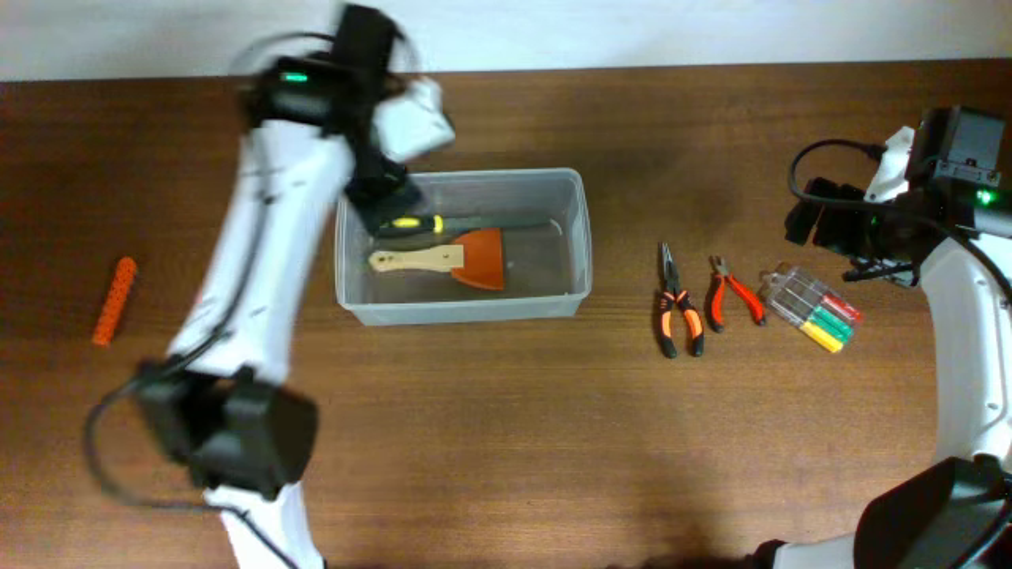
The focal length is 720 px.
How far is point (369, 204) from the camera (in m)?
0.70
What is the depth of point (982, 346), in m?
0.46
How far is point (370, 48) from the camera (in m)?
0.61
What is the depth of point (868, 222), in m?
0.67
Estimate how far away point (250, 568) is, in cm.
62.1
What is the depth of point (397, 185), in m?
0.71
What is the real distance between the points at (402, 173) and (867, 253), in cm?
45.1
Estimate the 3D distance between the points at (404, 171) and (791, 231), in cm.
39.3
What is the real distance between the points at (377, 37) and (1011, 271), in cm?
51.0
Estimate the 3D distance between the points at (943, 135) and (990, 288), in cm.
17.5
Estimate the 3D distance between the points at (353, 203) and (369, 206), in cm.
1.5
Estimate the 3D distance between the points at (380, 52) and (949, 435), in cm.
51.1
